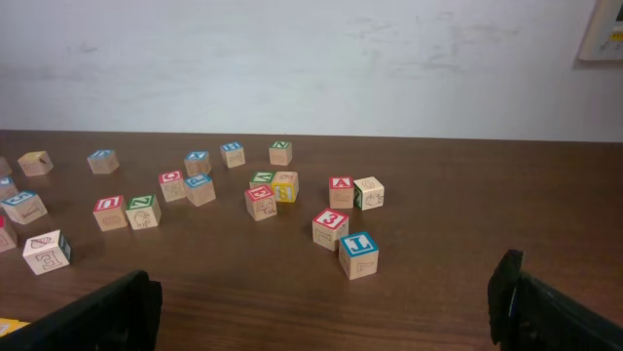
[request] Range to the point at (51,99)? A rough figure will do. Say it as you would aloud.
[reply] Sixty-eight centimetres
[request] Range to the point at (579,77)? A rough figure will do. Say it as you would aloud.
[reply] Fifty-one centimetres
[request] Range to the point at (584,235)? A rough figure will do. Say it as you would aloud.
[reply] Thirty-five centimetres
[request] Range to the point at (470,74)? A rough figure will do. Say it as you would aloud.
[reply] Fifty-four centimetres
